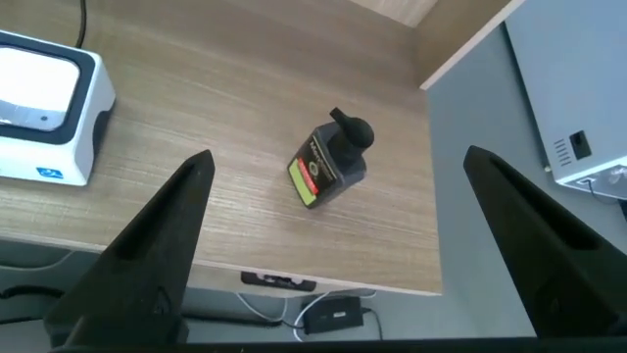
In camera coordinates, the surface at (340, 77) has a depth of 495mm.
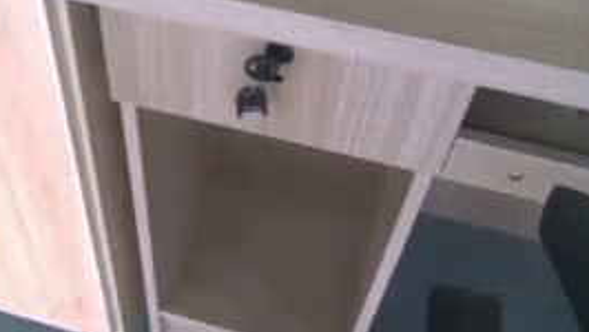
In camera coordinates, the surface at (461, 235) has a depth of 1269mm.
